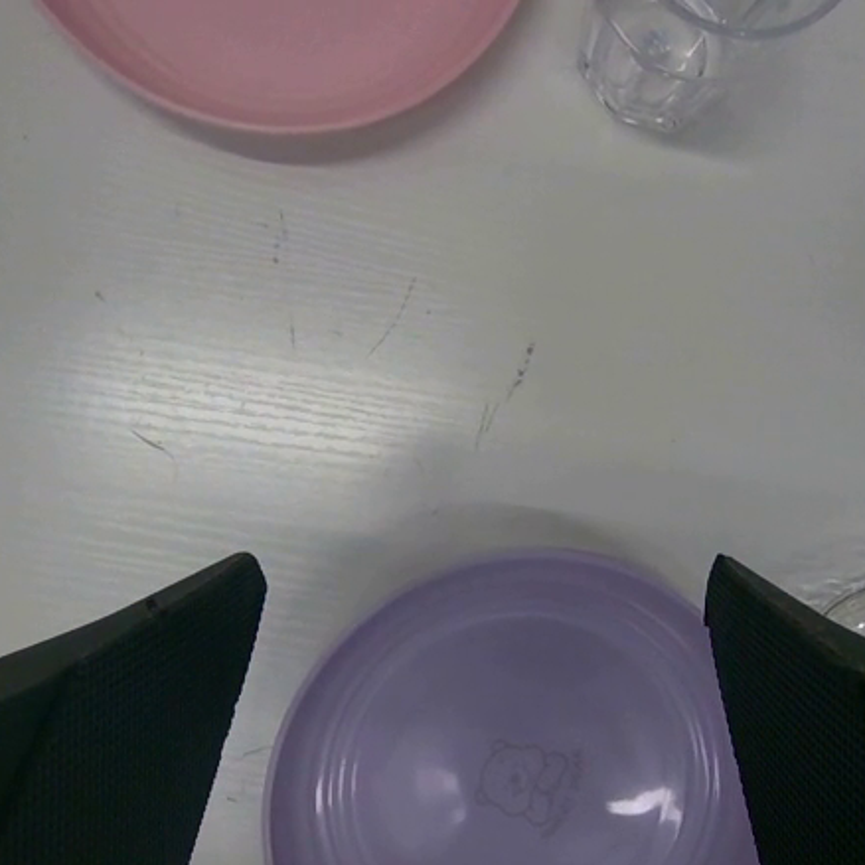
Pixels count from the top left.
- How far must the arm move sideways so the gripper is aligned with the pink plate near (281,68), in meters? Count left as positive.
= +0.084
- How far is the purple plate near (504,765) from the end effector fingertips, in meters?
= 0.186
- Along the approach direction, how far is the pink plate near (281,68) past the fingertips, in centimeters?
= 22.7
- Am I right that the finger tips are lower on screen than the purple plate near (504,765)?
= no
